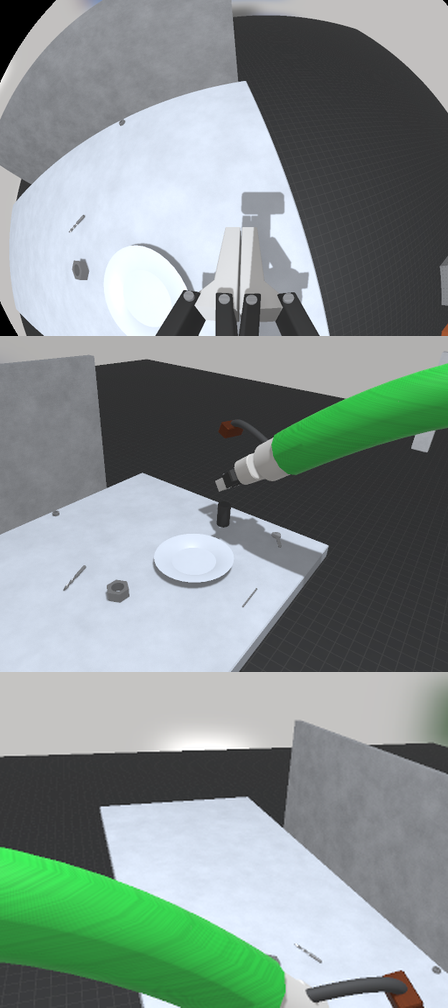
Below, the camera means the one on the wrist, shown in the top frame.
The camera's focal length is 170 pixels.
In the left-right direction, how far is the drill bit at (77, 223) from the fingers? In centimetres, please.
Left by 30.8 cm
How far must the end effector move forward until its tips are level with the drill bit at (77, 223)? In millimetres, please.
Approximately 61 mm
